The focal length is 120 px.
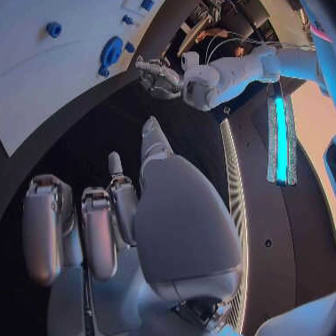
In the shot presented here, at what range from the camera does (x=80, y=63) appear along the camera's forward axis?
5.64 inches

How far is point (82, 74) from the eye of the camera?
6.74 inches

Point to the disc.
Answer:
(111, 51)

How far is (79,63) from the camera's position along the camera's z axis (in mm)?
141

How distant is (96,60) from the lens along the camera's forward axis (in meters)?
0.181

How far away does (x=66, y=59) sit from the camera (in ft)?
0.355

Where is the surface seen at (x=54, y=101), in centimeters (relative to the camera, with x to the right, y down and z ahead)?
(-19.2, -9.8, 13.6)

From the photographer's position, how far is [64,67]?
11.5 cm

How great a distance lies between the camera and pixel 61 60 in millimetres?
101

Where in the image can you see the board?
[37,43]

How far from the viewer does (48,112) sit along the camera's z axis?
134 mm
